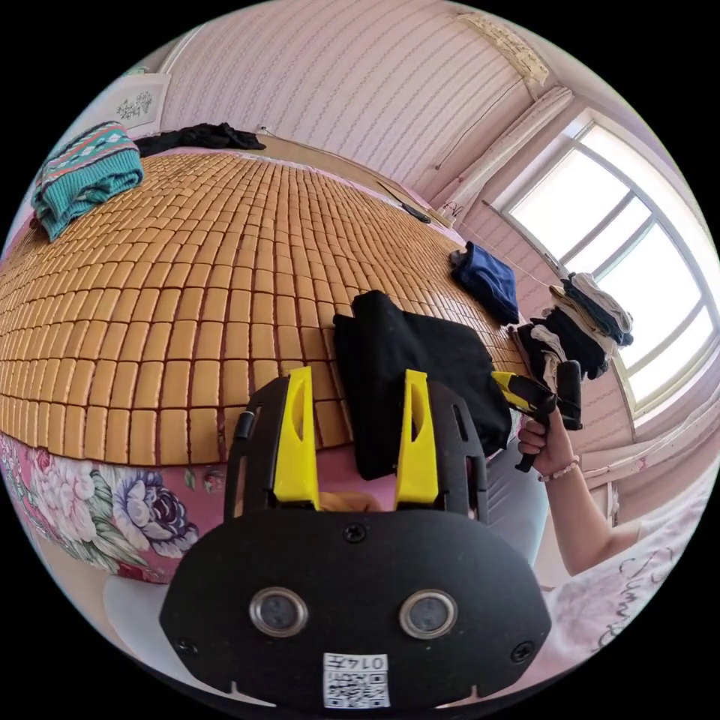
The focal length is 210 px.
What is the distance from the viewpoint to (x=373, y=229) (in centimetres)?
55.4

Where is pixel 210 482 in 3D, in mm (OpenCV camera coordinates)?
(-127, 95, 132)

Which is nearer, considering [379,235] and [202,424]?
[202,424]

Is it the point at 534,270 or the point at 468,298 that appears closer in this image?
the point at 468,298

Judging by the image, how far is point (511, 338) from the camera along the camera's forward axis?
27.31 inches

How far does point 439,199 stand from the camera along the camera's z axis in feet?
6.33

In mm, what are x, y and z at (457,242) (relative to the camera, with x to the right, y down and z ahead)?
(618, -825, 1181)

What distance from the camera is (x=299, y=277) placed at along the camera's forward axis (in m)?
0.29

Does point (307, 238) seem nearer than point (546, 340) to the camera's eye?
Yes

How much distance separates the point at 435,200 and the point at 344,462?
9.381 ft

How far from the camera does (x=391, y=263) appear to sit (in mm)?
478

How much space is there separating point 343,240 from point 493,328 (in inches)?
21.84

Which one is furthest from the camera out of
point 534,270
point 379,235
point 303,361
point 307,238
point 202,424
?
point 534,270

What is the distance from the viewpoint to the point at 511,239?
156.4 cm

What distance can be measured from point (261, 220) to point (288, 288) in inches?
8.74

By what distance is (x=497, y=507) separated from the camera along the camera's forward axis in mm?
359

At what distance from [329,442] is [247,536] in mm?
161

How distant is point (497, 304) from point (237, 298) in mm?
752

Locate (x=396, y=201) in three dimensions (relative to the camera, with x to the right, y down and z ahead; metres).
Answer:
(0.192, -0.985, 1.021)

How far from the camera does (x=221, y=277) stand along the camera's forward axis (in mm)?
222

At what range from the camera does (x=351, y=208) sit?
1.878ft

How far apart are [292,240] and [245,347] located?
10.31 inches

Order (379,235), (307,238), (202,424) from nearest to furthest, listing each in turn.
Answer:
1. (202,424)
2. (307,238)
3. (379,235)
